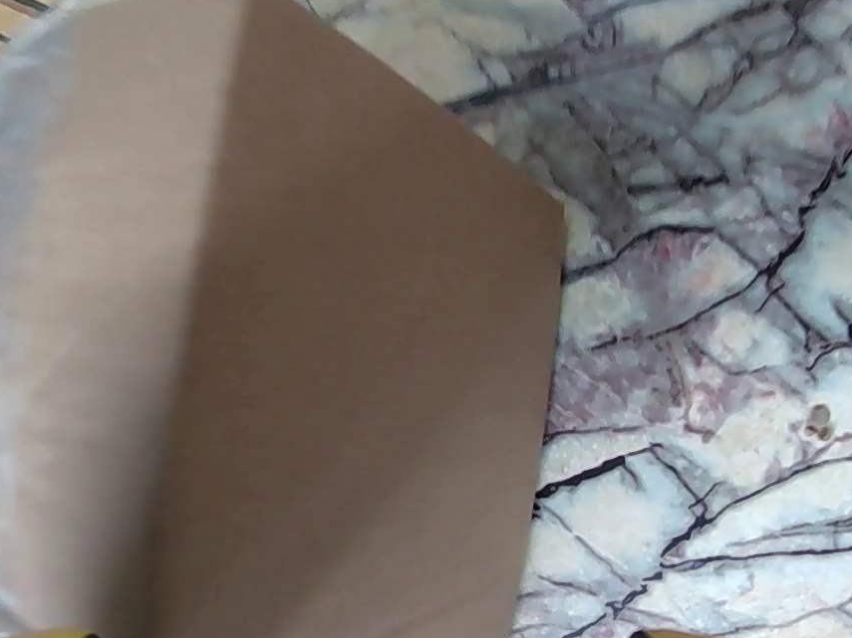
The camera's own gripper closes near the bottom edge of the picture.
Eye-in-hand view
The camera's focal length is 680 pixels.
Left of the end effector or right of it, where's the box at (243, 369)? Left.
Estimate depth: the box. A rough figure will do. Roughly 4in.
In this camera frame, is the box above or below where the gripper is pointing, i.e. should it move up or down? Up.
